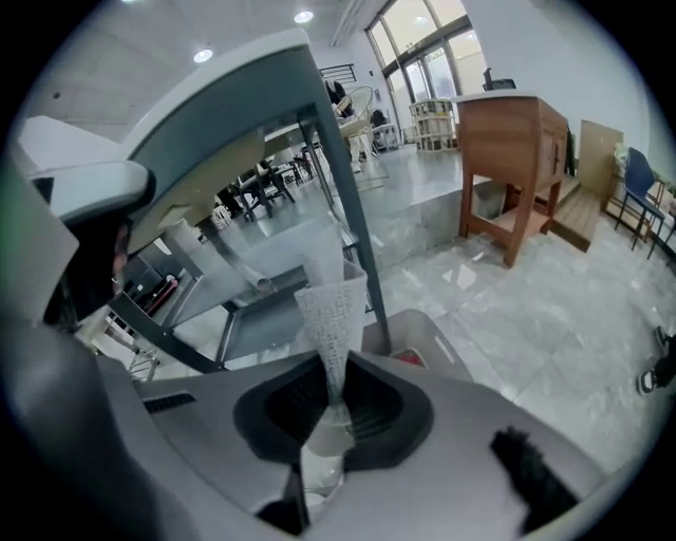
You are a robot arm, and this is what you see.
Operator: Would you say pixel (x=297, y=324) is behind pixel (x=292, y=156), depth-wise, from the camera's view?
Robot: no
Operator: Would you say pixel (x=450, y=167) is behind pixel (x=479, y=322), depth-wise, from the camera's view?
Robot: yes
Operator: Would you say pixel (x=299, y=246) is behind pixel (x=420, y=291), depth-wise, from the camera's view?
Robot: no
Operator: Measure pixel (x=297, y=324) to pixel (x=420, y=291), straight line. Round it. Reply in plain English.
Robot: 54 centimetres
